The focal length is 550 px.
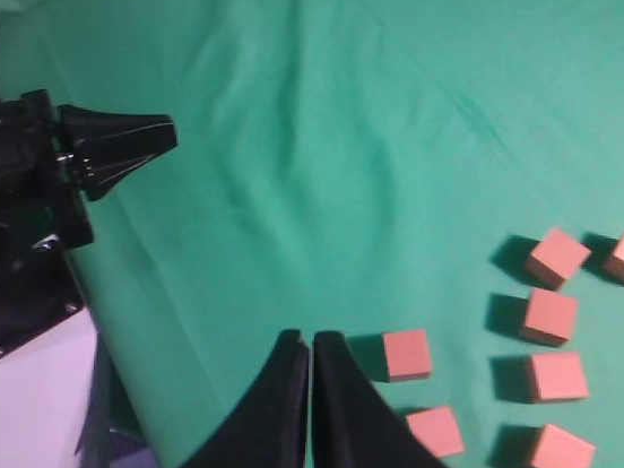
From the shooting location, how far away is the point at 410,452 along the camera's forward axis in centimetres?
7.0

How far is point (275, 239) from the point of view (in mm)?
476

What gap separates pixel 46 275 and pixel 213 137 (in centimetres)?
18.9

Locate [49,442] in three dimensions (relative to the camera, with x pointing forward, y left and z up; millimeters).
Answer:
(448, 206, -163)

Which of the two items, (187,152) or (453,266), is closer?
(453,266)

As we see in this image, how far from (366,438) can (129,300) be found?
1.434ft

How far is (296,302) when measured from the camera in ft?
1.481

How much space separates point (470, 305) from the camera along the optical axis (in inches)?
17.00

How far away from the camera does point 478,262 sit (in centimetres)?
44.4

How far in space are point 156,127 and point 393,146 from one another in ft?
0.709

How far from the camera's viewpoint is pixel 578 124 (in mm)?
477

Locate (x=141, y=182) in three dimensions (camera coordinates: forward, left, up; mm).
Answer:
(524, 161, 49)

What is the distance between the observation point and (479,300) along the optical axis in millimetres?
432

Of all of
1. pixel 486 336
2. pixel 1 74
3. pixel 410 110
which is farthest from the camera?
pixel 1 74

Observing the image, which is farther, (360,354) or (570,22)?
(570,22)

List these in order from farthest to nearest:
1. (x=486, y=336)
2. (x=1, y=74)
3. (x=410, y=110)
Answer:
(x=1, y=74), (x=410, y=110), (x=486, y=336)

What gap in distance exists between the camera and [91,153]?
14.26 inches

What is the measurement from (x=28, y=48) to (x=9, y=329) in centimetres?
34.9

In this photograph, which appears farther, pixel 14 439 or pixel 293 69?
pixel 293 69

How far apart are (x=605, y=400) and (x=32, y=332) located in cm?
44.4

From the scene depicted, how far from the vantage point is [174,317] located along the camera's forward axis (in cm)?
46.4

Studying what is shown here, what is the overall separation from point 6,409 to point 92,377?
74mm

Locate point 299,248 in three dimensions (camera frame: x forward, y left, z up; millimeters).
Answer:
(470, 11, -12)
